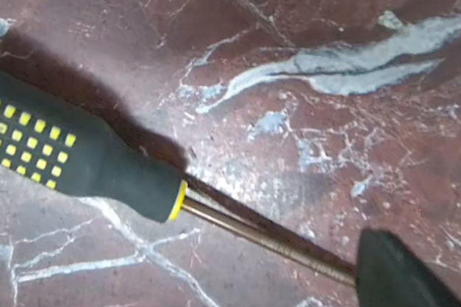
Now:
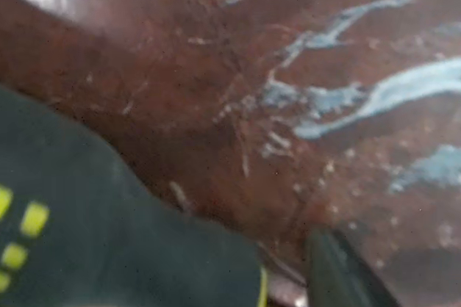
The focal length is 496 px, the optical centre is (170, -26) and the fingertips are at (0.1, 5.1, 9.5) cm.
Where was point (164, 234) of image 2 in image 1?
[131, 156]
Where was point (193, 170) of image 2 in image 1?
[150, 137]
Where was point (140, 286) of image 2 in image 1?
[120, 177]
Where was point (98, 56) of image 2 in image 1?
[101, 80]
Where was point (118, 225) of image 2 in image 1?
[107, 148]
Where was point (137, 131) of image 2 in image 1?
[121, 118]
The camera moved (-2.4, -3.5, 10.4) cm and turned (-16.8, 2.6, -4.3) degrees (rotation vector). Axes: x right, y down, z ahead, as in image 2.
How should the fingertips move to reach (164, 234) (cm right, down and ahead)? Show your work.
Same point in image 1: (131, 156)
Lens distortion: small
With the camera's turn undone = (131, 156) rotated by (16.8, -2.6, 4.3) degrees = (104, 0)
Shift in y = 0 - 234 = -234 px
Pixels from centre = 0 - (-26) = 26 px
Depth = (focal length · move down - pixels from centre · move ahead) / shift = (496 · (-3.5) - 26 · 10.4) / (-234) = (-1736 - 270.4) / (-234) = -2006.4 / (-234) = 8.6 cm
Right of the camera ≈ -0.1 cm
Down from the camera ≈ 4.2 cm
Offset = (right, down, depth) - fingertips = (-0.1, 4.2, 8.6) - (0.1, 5.1, 9.5) = (-0.2, -0.9, -0.9) cm
Would closing now pinch that exact spot? maybe
